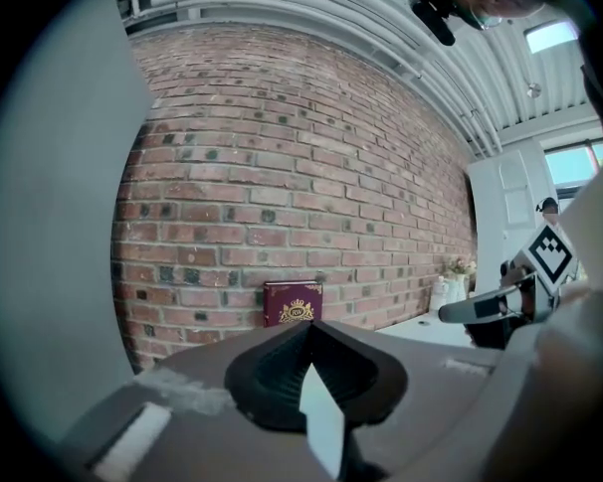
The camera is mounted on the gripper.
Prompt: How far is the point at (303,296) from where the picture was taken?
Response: 15.1 in

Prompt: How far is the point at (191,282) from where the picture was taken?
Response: 13.5 in

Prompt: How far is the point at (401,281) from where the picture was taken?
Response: 22.0 in

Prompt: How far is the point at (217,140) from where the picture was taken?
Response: 14.7 in

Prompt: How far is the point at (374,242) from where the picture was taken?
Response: 20.4 in

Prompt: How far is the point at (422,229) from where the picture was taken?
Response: 24.3 in

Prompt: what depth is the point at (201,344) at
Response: 13.2 in

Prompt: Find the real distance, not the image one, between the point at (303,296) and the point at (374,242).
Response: 12.9 in

